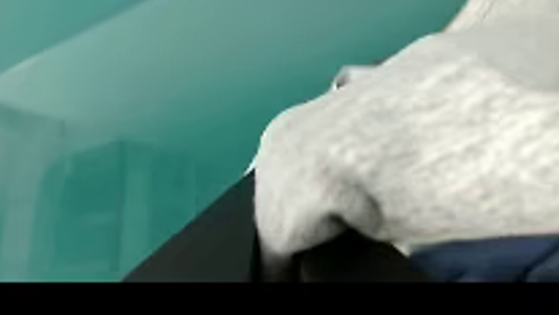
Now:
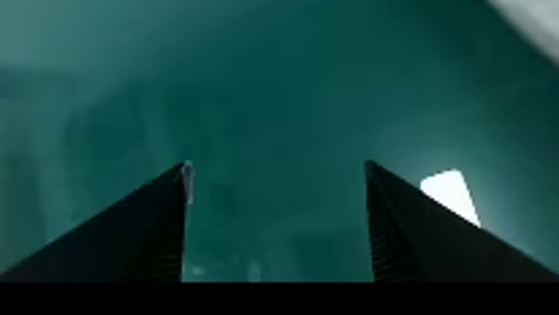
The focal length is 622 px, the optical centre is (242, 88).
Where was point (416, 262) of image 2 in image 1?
on the gripper
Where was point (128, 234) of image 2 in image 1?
on the gripper
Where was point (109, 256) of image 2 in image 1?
on the gripper
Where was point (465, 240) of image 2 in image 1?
on the gripper
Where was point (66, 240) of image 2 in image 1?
on the gripper
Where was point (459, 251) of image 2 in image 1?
on the gripper
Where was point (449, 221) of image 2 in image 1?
on the gripper
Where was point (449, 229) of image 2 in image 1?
on the gripper
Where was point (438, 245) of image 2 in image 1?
on the gripper
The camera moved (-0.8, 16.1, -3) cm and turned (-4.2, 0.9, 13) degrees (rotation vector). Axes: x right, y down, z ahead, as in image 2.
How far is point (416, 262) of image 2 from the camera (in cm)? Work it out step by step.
Same point in image 1: it moves with the camera, so can't triangulate
Depth ~ 13.5 cm
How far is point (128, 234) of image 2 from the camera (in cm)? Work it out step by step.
Same point in image 1: it moves with the camera, so can't triangulate
Depth ~ 12.1 cm
